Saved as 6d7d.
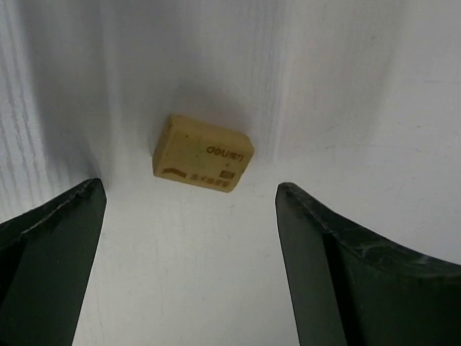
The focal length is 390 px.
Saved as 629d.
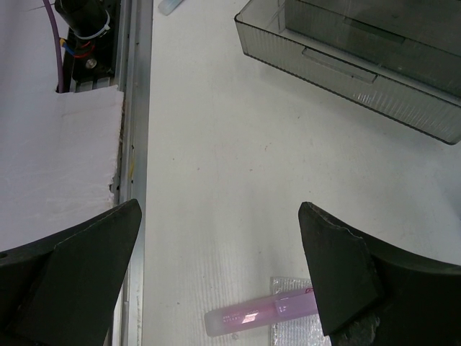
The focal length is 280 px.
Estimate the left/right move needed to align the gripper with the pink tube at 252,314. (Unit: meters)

0.027 meters right

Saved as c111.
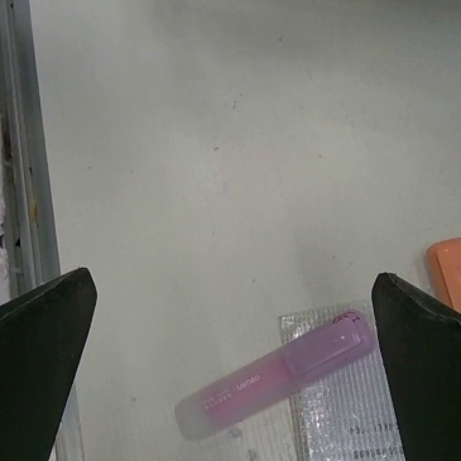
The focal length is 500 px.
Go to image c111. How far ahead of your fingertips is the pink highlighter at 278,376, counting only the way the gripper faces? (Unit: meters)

0.021 meters

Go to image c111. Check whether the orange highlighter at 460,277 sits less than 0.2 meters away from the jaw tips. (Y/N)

Y

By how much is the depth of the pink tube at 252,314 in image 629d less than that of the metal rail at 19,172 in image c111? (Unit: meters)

0.131 meters

